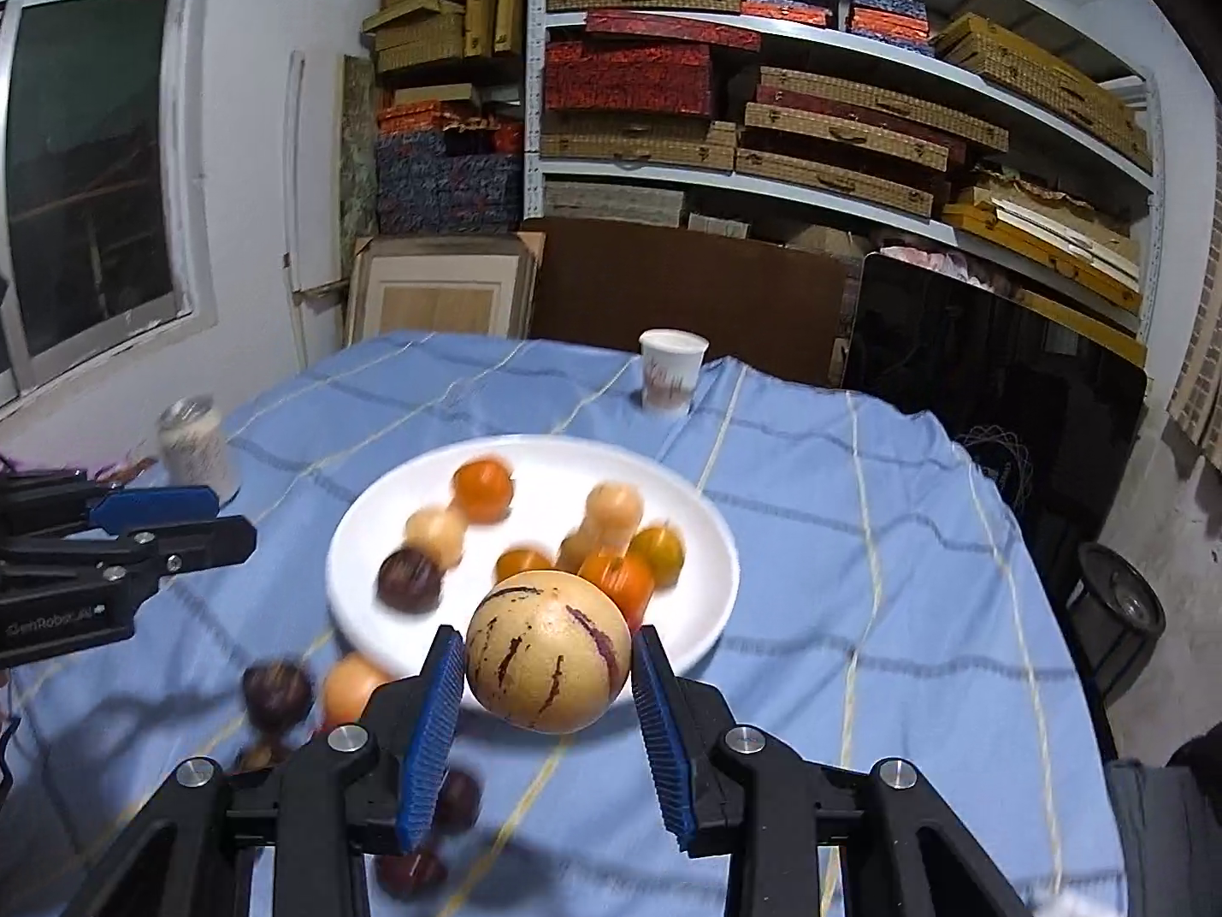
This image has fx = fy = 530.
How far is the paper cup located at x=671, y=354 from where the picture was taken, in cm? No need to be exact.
52 cm
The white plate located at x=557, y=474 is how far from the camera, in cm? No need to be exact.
42 cm
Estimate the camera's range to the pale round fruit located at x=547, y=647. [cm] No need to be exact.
11 cm
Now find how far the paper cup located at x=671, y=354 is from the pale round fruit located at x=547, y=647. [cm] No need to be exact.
47 cm
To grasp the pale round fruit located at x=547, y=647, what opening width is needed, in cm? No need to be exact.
4 cm
